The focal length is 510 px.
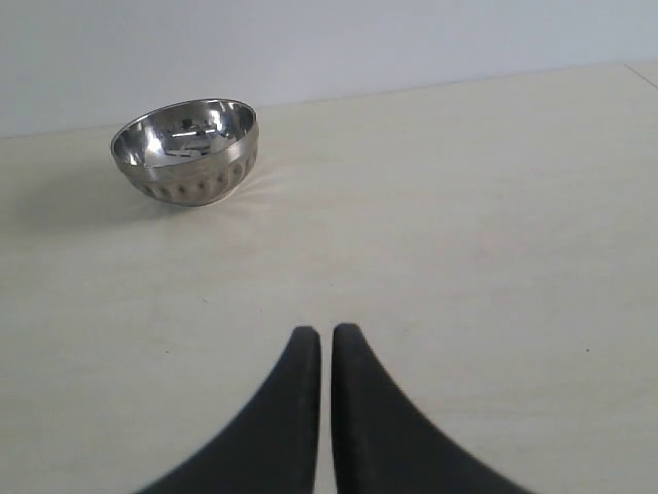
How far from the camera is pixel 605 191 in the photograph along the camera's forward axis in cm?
43.6

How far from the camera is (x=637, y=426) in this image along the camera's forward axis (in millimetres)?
268

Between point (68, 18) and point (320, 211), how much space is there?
39.8 cm

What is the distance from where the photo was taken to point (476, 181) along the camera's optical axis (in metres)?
0.472

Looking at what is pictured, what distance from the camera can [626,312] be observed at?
12.97 inches

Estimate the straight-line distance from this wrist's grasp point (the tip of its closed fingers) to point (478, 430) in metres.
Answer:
0.193

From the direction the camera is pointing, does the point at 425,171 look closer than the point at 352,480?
No

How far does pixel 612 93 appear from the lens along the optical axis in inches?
23.11

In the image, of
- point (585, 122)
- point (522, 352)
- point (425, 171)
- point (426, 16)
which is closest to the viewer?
point (522, 352)

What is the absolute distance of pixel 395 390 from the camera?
85 millimetres

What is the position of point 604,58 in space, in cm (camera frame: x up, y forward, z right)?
(21.4, 64.7, 34.9)

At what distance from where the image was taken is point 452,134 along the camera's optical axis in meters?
0.551

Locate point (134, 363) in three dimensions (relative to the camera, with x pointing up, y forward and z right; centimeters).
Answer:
(-9.2, 34.5, -13.1)

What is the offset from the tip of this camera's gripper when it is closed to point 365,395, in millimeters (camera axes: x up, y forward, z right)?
(4, -36, 7)

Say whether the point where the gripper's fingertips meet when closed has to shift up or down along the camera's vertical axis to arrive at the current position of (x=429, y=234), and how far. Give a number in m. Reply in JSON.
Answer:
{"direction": "up", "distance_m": 0.027}

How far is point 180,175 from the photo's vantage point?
426 millimetres

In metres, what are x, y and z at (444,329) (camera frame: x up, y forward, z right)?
(-0.067, 0.335, 0.077)

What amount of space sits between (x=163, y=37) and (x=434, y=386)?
520 millimetres

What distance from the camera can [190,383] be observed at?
32.6 centimetres

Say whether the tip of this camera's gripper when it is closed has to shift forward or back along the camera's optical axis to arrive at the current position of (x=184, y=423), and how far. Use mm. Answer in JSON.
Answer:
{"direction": "forward", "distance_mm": 183}

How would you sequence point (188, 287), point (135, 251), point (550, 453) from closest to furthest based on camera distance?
point (550, 453) < point (188, 287) < point (135, 251)

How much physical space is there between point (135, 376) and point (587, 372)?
0.281 m

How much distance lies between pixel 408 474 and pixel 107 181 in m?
0.562

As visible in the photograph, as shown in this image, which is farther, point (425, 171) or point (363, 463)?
point (425, 171)

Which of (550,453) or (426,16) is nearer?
(550,453)

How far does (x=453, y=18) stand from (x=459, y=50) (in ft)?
0.136

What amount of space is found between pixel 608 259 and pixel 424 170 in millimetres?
187
